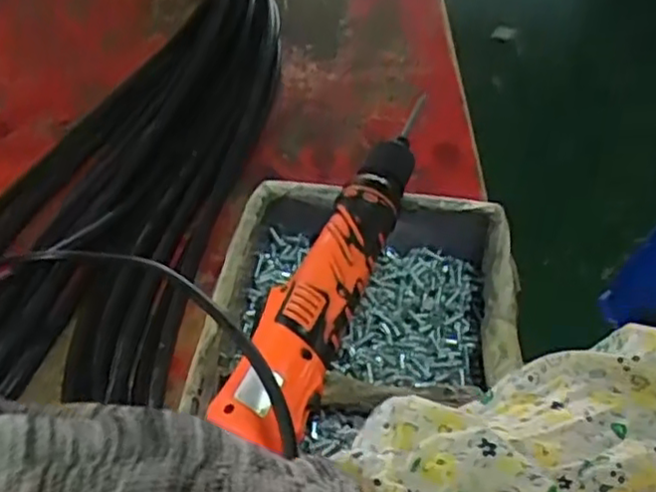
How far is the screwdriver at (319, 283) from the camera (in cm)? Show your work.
Opposite edges: (420, 97), (248, 440)
Real size parallel to the image plane: about 22.7 cm
Size in the image = sqrt((420 - 248)^2 + (440 - 97)^2) = 384 px
Focal length: about 710 px
Distance from the camera = focal length * real size / size in the image = 710 * 22.7 / 384 = 42.0 cm
